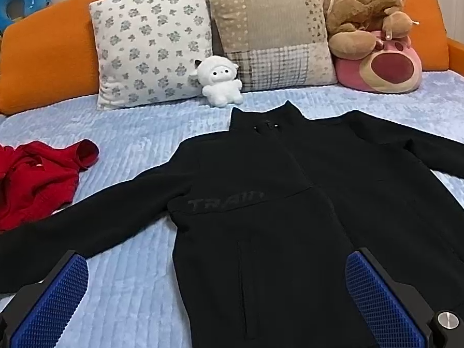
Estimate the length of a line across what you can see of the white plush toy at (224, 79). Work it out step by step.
Physical size ≈ 12.9 cm
Endpoints: (203, 93), (237, 72)
Size in the image = √((237 - 203)² + (93 - 72)²) = 40 px
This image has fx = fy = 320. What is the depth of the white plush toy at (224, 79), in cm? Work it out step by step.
Distance from the camera = focal length · physical size / size in the image = 320 · 12.9 / 40 = 103.2 cm
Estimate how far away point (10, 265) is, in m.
0.46
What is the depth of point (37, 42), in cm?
106.8
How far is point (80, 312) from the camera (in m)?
0.42
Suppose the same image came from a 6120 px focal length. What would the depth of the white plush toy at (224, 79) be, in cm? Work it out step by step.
Distance from the camera = focal length · physical size / size in the image = 6120 · 12.9 / 40 = 1973.7 cm
